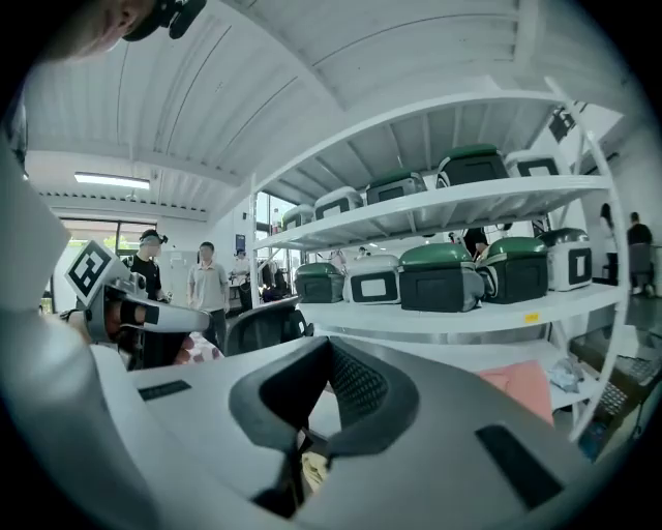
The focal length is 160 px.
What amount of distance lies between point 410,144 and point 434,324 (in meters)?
0.88

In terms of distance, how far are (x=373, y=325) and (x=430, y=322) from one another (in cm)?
19.9

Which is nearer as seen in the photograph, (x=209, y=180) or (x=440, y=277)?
(x=440, y=277)

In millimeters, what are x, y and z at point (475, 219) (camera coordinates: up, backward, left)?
(242, -705, -840)

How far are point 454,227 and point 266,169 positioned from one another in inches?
92.31

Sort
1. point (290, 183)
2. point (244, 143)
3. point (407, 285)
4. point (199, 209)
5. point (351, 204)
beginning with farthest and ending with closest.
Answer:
point (199, 209) > point (244, 143) > point (290, 183) > point (351, 204) > point (407, 285)

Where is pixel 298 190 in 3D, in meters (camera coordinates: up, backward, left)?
(0.538, -1.119, 0.255)

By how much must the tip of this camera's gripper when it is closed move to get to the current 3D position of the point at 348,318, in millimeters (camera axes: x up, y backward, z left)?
(-176, -496, -72)

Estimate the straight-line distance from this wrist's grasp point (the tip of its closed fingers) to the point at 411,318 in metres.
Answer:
0.49

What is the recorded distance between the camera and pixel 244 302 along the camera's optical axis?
3574 millimetres

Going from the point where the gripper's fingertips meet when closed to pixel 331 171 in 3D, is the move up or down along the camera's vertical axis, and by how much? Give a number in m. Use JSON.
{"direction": "up", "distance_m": 0.631}

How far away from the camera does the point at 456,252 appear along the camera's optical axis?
17.62 inches

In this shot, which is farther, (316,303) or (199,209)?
(199,209)

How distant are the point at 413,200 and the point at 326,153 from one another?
22.74 inches

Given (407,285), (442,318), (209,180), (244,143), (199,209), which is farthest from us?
(199,209)

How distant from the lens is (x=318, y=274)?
0.91 m

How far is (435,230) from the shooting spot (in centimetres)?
86.7

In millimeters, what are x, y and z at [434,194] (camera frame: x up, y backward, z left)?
(218, -428, -334)

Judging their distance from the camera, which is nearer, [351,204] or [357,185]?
[351,204]

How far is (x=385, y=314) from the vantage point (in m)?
0.57

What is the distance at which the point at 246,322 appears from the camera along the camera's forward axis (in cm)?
35.5

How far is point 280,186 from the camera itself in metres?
1.03

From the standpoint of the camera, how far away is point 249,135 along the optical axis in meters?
1.45

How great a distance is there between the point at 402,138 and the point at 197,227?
4.48 meters

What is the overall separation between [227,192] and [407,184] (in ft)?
10.45

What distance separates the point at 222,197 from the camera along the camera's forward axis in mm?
2672

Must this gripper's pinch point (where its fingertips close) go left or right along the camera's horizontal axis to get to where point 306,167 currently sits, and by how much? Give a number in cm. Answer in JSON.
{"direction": "left", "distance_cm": 14.8}
